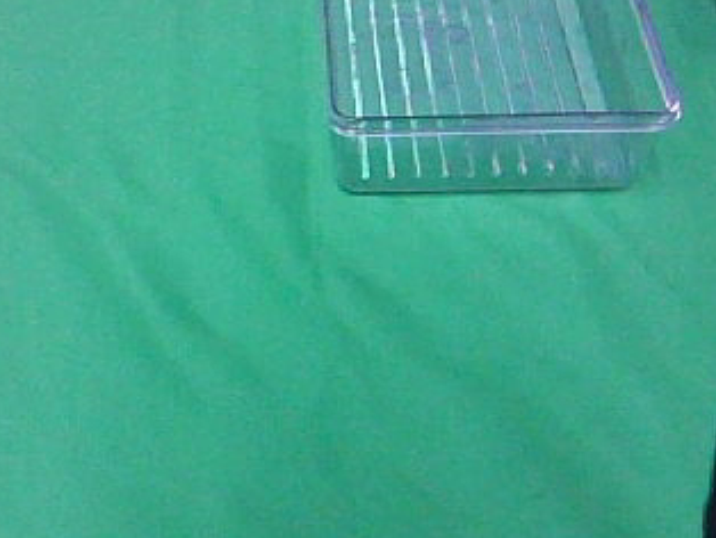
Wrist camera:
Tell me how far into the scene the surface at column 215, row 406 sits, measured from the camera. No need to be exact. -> The camera's distance to the surface at column 215, row 406 comes out to 402 mm.
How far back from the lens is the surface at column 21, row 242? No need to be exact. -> The camera's distance to the surface at column 21, row 242 comes out to 438 mm.
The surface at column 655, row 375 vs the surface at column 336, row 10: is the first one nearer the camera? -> Yep.
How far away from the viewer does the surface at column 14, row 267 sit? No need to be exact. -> The distance between the lens and the surface at column 14, row 267 is 431 mm.
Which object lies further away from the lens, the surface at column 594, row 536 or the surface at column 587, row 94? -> Between the surface at column 587, row 94 and the surface at column 594, row 536, the one that lies farther from the camera is the surface at column 587, row 94.
